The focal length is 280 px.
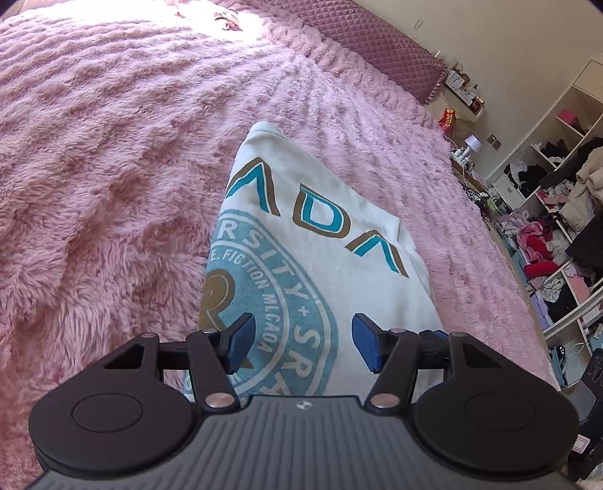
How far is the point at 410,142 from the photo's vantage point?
1077 millimetres

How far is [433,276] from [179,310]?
0.372 meters

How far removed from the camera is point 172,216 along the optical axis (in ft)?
0.750

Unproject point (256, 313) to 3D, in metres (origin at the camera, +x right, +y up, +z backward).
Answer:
(-0.033, -0.043, -0.192)

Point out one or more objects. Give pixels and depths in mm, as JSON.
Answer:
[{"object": "pink fluffy bedspread", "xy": [113, 170], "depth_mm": 216}, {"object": "white folded garment", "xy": [320, 241], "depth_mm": 278}]

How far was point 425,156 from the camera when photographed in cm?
103.4

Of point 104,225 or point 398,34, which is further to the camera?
point 398,34

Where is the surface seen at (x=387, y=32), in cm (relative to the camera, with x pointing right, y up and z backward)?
(59.2, 153.7, -145.5)

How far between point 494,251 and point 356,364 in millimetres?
776

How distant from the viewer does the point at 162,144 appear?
272mm

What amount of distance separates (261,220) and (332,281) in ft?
0.277

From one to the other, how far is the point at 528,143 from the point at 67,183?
326.4 centimetres

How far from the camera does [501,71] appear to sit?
5.254 feet

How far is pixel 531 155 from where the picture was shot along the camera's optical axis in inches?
80.39

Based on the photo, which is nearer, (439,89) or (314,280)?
(314,280)

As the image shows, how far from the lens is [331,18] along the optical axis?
1.410 metres

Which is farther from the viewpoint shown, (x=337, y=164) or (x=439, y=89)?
(x=439, y=89)

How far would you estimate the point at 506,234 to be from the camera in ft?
6.482
